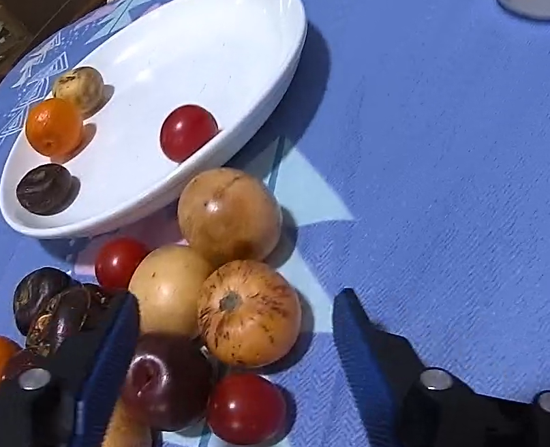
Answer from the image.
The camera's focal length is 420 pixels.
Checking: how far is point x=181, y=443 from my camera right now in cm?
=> 14.9 cm
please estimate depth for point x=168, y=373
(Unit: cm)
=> 13.5 cm
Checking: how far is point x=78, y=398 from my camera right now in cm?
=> 7.0 cm
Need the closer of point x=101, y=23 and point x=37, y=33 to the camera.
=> point x=101, y=23
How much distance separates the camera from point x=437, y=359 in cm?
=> 13.3 cm
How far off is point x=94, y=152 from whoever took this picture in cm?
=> 28.9 cm
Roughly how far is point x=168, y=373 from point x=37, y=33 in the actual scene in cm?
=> 129.4 cm
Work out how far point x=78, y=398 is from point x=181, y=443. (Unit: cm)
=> 9.6 cm
